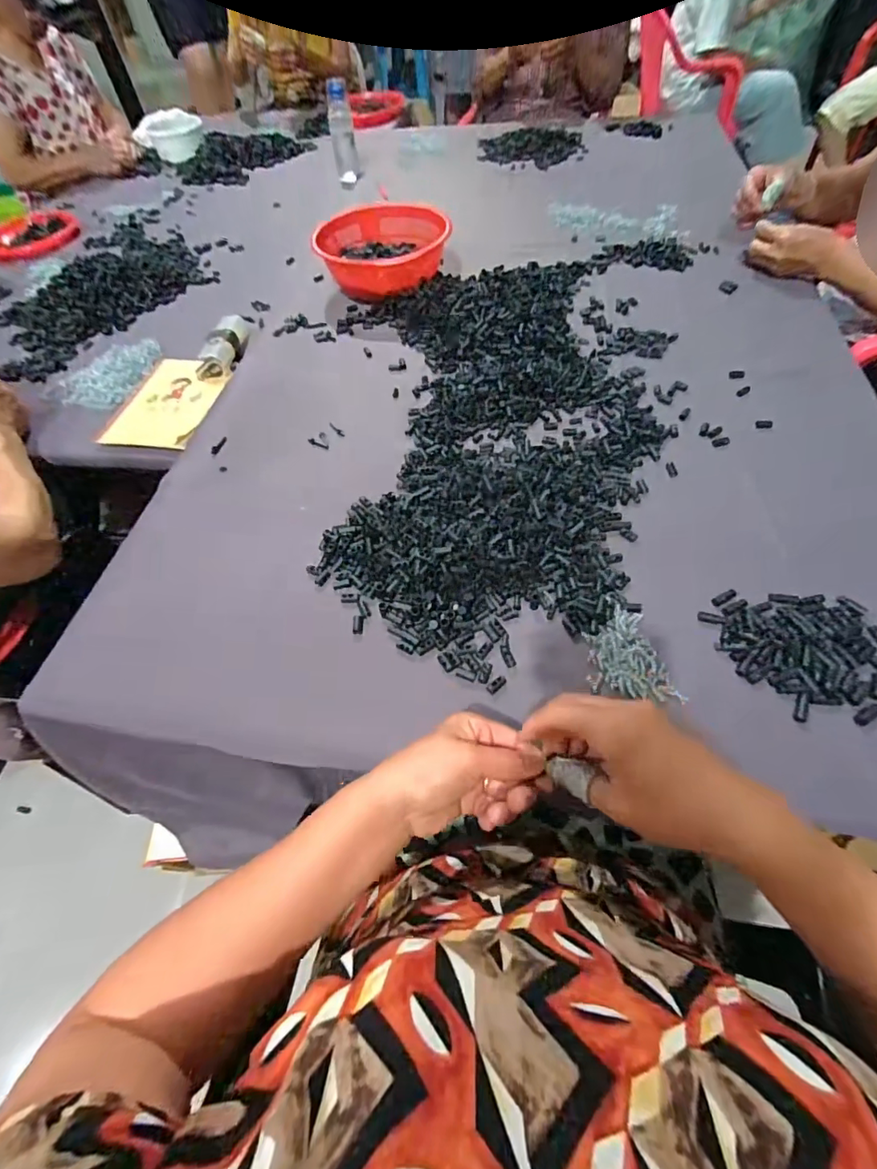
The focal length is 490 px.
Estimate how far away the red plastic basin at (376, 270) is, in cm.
89.4
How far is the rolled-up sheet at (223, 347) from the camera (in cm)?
81.1
